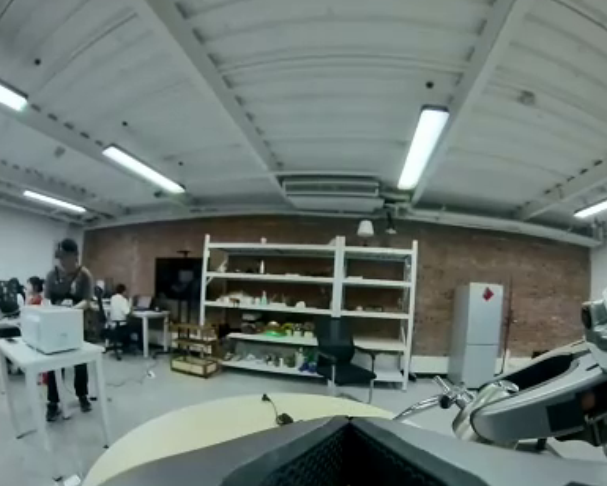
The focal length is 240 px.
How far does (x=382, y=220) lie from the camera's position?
11.951 feet

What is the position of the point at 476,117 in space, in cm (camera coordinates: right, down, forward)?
(146.1, -121.5, 176.0)

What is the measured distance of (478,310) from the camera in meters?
2.512

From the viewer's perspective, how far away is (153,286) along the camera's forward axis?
13.926ft

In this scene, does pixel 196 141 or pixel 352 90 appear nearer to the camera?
pixel 352 90

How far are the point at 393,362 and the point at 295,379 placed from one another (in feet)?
4.626

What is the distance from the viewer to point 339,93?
192.9 centimetres

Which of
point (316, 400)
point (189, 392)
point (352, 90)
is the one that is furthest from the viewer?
point (189, 392)

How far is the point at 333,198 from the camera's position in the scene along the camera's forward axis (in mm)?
3318

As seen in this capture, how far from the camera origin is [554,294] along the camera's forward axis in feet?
8.869

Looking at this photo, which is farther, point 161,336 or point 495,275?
point 161,336

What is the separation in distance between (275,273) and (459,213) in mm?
2936

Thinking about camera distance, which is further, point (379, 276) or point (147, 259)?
point (147, 259)

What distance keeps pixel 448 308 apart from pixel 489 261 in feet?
3.515

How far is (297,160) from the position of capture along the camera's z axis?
121.07 inches

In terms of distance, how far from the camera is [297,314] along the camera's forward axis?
342.8cm

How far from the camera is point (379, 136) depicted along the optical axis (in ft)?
7.823

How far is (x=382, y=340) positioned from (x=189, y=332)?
2921 mm

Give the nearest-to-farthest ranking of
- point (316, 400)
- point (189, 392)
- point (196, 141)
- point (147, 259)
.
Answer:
point (316, 400) < point (189, 392) < point (196, 141) < point (147, 259)

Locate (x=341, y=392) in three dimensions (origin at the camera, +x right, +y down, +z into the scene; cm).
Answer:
(40.2, 171.6, 237.0)

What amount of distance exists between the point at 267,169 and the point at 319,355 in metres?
2.223

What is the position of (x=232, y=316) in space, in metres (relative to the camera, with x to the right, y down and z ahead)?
(-1.139, 1.107, 3.605)

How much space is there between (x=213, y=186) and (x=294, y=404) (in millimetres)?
3699
